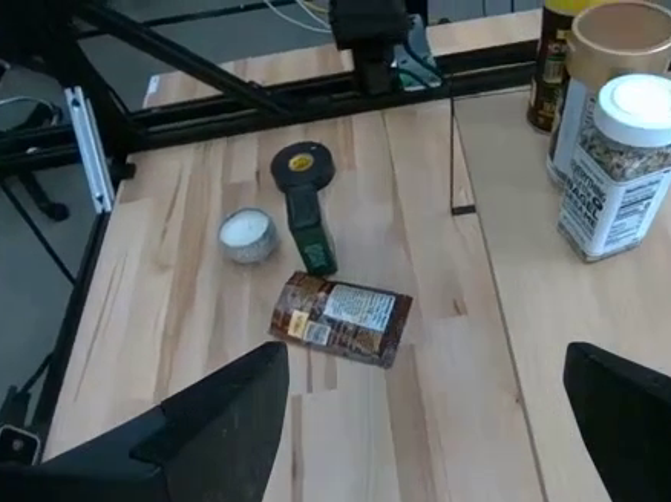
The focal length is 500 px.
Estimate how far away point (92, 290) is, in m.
0.55
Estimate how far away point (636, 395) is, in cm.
8.1
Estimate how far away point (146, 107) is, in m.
0.73
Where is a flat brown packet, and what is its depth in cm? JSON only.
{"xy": [342, 317], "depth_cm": 47.9}
